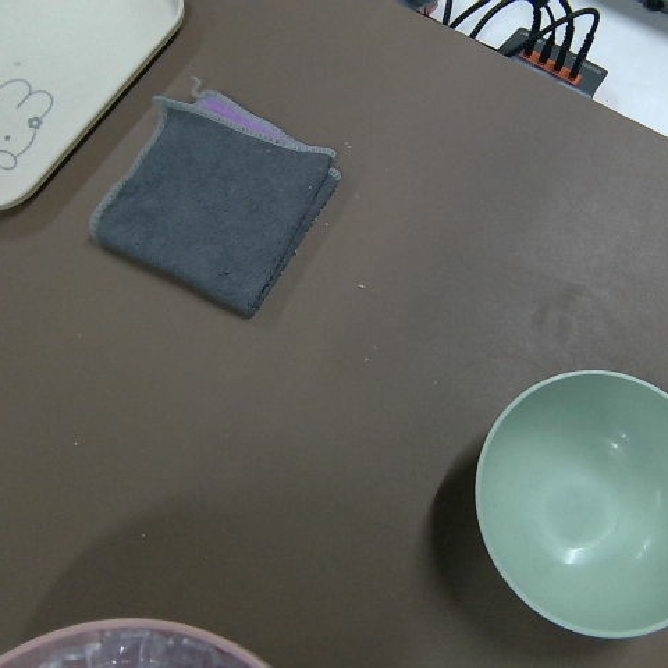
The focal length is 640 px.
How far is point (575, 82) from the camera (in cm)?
56.5
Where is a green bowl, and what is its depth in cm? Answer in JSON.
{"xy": [604, 500], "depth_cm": 37.8}
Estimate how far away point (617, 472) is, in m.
0.379
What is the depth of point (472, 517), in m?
0.381
